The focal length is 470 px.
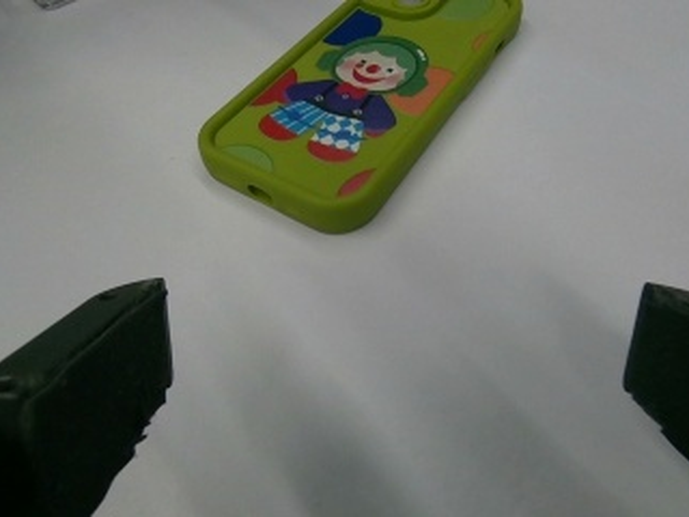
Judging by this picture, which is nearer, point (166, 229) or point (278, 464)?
point (278, 464)

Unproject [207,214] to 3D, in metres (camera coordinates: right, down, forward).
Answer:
(-0.050, -0.016, 0.172)

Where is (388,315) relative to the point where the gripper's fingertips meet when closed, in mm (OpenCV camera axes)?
(3, 9, 30)

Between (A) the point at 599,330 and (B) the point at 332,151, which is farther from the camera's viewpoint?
(B) the point at 332,151

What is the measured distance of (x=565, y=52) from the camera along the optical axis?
0.201 meters

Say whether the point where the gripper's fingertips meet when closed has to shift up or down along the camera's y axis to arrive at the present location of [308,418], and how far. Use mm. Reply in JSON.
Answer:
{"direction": "down", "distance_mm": 35}

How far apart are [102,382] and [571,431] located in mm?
109

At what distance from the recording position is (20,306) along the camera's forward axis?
0.159 metres

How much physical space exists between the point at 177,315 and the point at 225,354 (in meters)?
0.022

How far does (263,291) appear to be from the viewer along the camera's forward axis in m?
0.151

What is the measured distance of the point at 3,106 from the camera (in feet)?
0.734

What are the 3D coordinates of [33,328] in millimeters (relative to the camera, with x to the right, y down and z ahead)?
(-102, 23, 153)

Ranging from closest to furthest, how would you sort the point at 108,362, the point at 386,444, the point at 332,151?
the point at 108,362
the point at 386,444
the point at 332,151

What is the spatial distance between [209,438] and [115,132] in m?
0.143

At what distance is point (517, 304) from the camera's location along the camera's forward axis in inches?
5.47

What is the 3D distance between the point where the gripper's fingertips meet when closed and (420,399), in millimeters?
35

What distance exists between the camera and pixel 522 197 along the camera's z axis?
161 mm

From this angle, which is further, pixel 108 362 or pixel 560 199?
pixel 560 199

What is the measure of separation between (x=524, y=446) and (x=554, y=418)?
11 mm

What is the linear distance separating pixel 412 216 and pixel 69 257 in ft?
0.404

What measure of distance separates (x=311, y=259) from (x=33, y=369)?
3.96 inches

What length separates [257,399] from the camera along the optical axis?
132mm

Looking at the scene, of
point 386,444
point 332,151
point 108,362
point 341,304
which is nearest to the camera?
point 108,362

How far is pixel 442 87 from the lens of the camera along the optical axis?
0.593ft

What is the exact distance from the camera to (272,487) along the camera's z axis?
0.391 feet

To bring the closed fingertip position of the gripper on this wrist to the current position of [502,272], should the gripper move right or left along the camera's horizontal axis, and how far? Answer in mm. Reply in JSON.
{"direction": "right", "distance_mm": 39}

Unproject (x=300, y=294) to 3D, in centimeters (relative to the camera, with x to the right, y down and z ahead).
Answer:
(-1.4, 1.1, 14.9)
